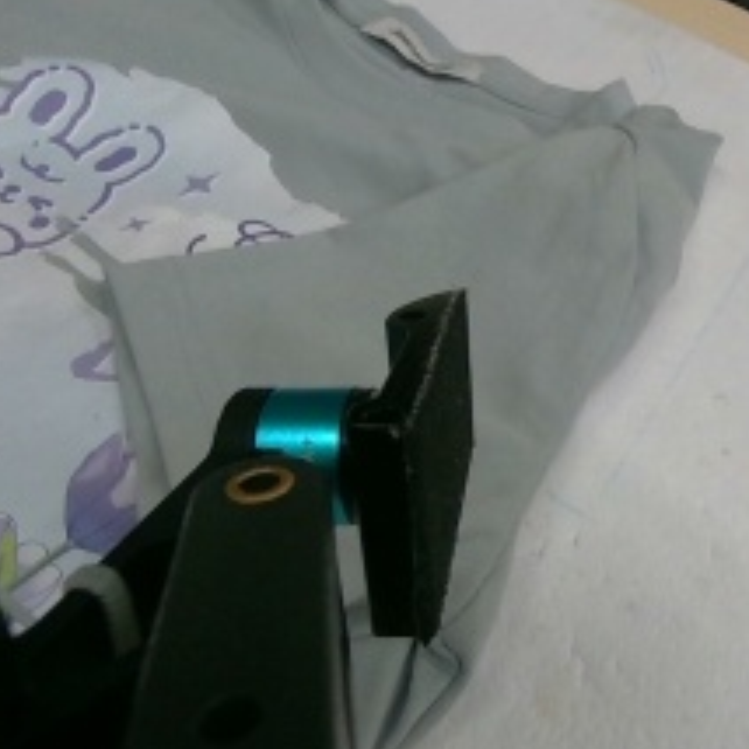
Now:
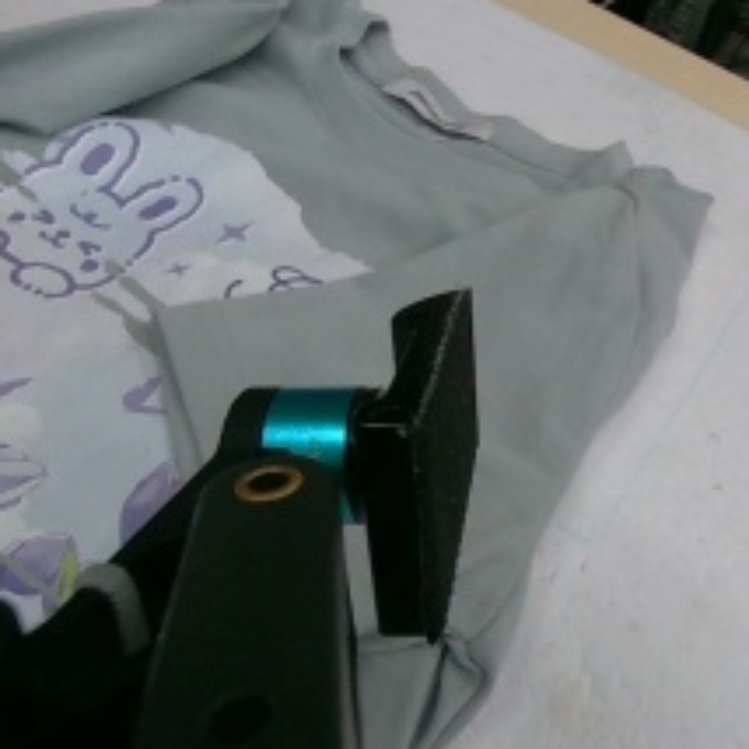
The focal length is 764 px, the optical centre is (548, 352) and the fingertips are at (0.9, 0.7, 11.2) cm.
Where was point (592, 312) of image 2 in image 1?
[586, 261]
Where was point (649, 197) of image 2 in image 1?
[650, 138]
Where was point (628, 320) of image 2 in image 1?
[625, 270]
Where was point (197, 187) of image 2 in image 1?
[158, 135]
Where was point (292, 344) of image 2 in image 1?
[258, 304]
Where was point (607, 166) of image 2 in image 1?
[605, 106]
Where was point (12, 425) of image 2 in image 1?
out of view
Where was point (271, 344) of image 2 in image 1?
[235, 305]
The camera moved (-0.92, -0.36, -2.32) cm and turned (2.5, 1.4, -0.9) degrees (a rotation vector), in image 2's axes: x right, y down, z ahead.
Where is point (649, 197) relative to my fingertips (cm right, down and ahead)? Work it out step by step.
In image 1: (650, 138)
Lens distortion: small
With the camera's turn undone = (650, 138) rotated by (-2.5, -1.4, 0.9) degrees = (633, 176)
Shift in y = 176 − 197 = -21 px
Pixels from centre = 176 − 352 = -176 px
Depth = (focal length × move down − pixels from centre × move ahead) / shift = (764 × (-0.36) − (-176) × (-2.32)) / (-21) = (-275.04 − 408.32) / (-21) = -683.36 / (-21) = 32.5 cm
Right of the camera = (x − centre x) × depth / focal length = (649 − 548) × 32.5 / 764 = 4.3 cm
Down from the camera = (y − centre y) × depth / focal length = (197 − 352) × 32.5 / 764 = -6.6 cm
From the fingertips = (right, down, depth) − fingertips = (4.3, -6.6, 32.5) − (0.9, 0.7, 11.2) = (3.4, -7.3, 21.3) cm
Between the fingers? no
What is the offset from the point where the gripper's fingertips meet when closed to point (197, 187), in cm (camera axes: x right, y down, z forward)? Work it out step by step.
In image 1: (158, 135)
Lens distortion: small
With the camera's turn undone = (158, 135) rotated by (-2.5, -1.4, 0.9) degrees = (142, 162)
Shift in x = 142 − 197 = -55 px
Pixels from centre = 142 − 548 = -406 px
Depth = (focal length × move right − pixels from centre × move ahead) / shift = (764 × (-0.92) − (-406) × (-2.32)) / (-55) = (-702.88 − 941.92) / (-55) = -1644.8 / (-55) = 29.9 cm
Right of the camera = (x − centre x) × depth / focal length = (197 − 548) × 29.9 / 764 = -13.7 cm
Down from the camera = (y − centre y) × depth / focal length = (187 − 352) × 29.9 / 764 = -6.5 cm
From the fingertips = (right, down, depth) − fingertips = (-13.7, -6.5, 29.9) − (0.9, 0.7, 11.2) = (-14.6, -7.2, 18.7) cm
Between the fingers? no
